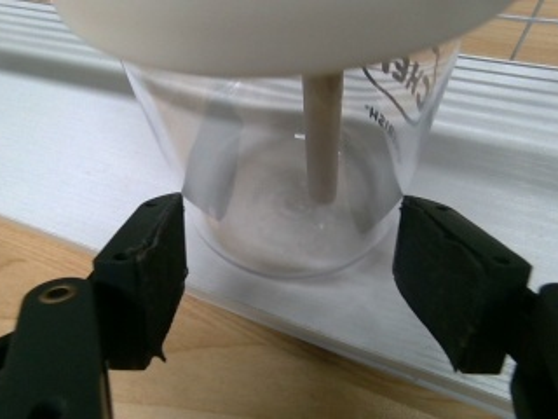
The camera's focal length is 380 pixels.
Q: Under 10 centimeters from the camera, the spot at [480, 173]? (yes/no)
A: No.
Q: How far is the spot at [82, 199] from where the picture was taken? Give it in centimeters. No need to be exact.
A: 15
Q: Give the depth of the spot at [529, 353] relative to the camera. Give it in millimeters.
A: 65
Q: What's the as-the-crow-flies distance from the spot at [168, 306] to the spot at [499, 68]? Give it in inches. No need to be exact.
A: 7
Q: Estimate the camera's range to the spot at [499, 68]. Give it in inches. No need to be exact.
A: 7
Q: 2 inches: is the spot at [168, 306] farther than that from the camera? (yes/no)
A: Yes.
